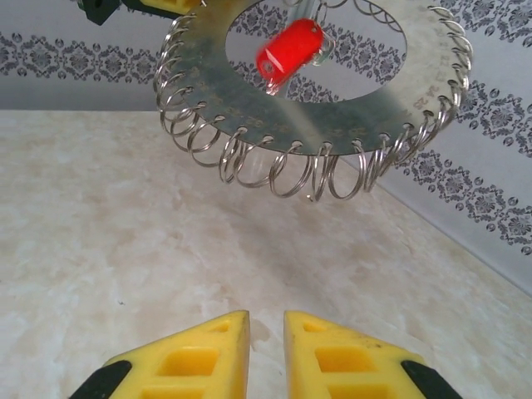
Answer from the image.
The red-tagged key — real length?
1.7 inches
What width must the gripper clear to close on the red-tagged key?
0.8 inches
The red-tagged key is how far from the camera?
7.5 inches
